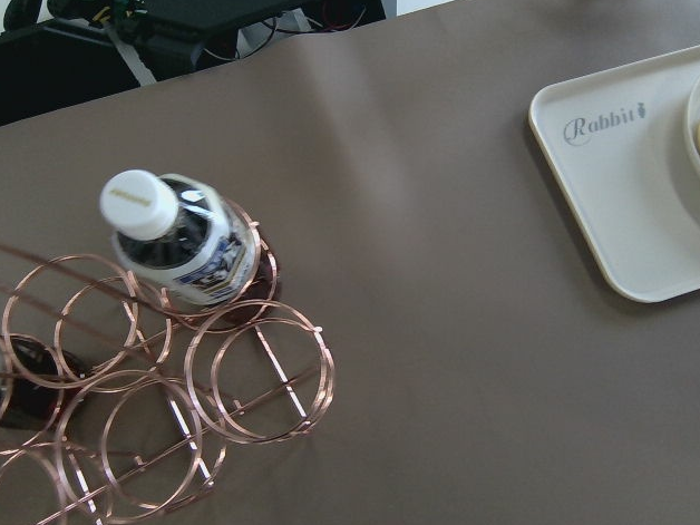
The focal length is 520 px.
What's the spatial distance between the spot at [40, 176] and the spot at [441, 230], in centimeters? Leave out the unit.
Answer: 37.7
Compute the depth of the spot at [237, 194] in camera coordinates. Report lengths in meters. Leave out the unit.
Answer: 0.475
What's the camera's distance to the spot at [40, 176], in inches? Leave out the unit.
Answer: 19.2
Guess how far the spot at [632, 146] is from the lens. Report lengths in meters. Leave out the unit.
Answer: 0.475
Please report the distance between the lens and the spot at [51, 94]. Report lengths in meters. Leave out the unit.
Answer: 0.537
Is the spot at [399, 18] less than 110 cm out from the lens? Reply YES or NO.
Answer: YES
